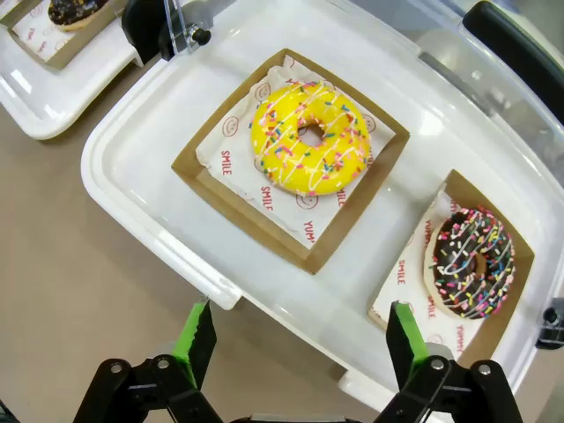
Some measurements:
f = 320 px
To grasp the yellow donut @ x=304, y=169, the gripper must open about 4 inches.
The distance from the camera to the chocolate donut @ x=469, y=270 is 9 inches.
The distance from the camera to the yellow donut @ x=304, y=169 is 9 inches.
